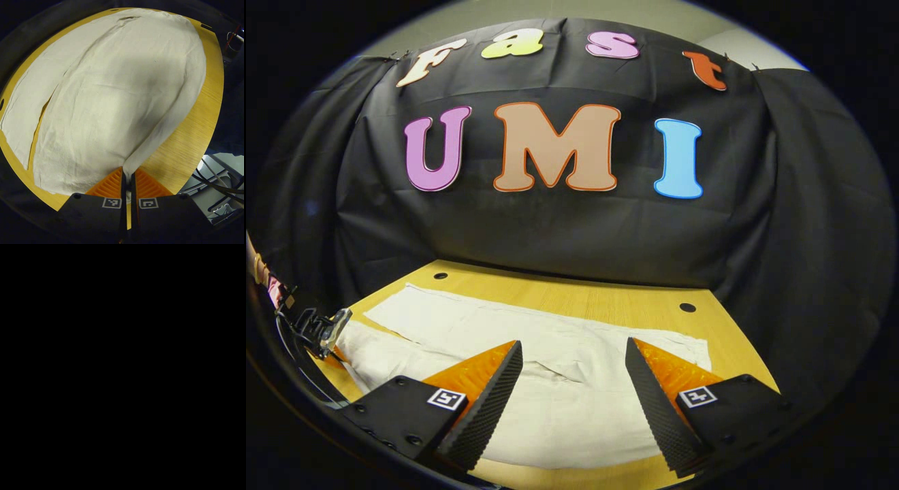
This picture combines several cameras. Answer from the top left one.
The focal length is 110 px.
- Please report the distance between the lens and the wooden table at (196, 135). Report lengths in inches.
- I'd say 5.5 inches.
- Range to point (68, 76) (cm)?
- It's about 16.6 centimetres away.
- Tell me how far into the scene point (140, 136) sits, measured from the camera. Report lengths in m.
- Maybe 0.141 metres.
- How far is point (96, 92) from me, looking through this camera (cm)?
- It's roughly 15.3 centimetres from the lens.
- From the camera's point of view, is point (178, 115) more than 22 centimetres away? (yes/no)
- No
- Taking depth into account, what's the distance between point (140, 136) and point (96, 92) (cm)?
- Best guess: 9.5 centimetres.
